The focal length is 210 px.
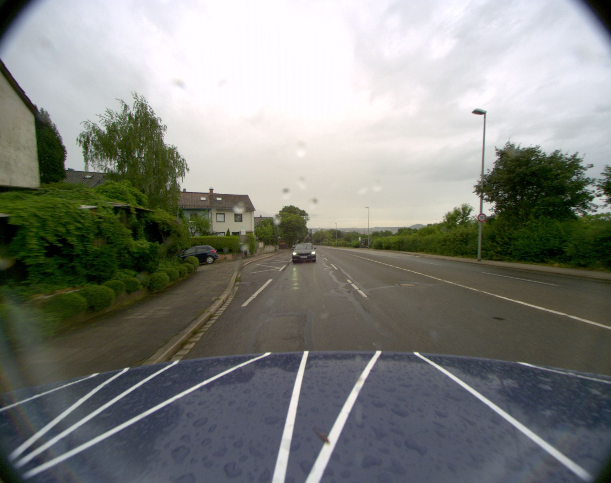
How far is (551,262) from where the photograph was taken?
11.9m

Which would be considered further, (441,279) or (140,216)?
(441,279)

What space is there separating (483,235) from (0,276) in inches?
905

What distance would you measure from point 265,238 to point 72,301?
29092 mm

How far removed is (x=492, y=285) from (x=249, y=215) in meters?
30.0

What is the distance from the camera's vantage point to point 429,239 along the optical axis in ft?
86.3

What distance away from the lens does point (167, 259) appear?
29.0 ft

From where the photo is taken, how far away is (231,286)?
26.7 ft

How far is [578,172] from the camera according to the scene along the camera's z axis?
12.4 m

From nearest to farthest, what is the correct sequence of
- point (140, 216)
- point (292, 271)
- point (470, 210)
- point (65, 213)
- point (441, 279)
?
point (65, 213)
point (140, 216)
point (441, 279)
point (292, 271)
point (470, 210)

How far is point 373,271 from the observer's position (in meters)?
11.6

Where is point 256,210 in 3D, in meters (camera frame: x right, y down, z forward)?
(-7.61, -5.09, 32.70)

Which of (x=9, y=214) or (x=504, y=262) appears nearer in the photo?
(x=9, y=214)

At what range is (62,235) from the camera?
412cm

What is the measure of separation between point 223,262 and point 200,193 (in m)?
21.3

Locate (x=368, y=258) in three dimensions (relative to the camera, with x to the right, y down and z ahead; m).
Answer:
(5.76, 1.39, 20.04)

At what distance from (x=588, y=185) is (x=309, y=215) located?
54494mm

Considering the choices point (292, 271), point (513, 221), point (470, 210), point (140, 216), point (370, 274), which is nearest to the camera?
point (140, 216)

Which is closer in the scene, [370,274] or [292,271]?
[370,274]

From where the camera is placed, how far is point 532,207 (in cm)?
1343

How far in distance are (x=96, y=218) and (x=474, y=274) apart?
14.2 meters

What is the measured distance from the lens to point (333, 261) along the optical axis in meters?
18.8

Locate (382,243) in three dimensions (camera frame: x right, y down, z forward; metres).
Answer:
(16.01, -0.11, 45.42)
